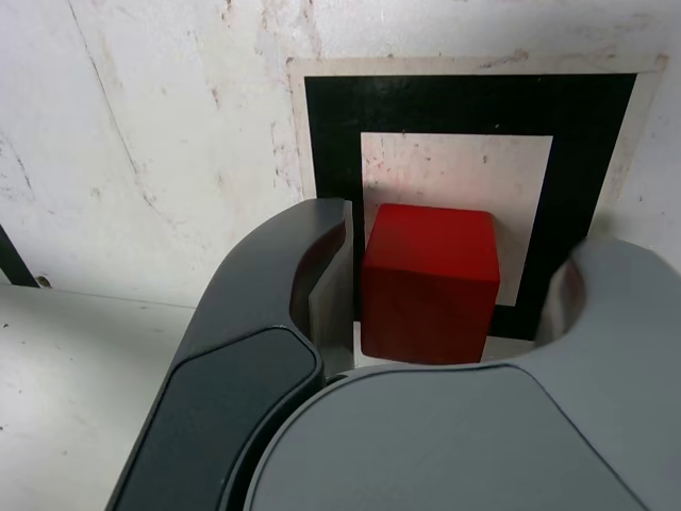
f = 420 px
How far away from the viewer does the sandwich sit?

I can't spot any sandwich.

Point to the red cube.

<431, 282>

